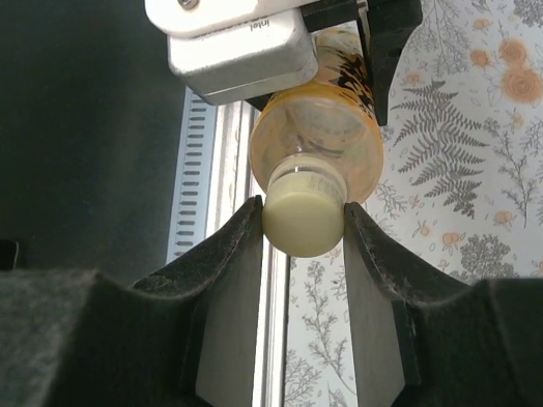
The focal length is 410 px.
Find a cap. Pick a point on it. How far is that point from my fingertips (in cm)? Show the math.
Where the fingertips would meet: at (305, 209), depth ≈ 14.9 cm
Cap: at (302, 219), depth ≈ 13.7 cm
Forward = object depth - fingertip depth = 13.7 - 14.9 = -1.2 cm
Right of the fingertips ≈ -0.1 cm
Down from the fingertips ≈ 0.2 cm
Total distance = sqrt(forward^2 + right^2 + down^2) = sqrt((-1.2)^2 + (-0.1)^2 + 0.2^2) = 1.2 cm
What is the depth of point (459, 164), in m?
0.437
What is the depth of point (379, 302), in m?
0.067
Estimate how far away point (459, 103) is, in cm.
45.6
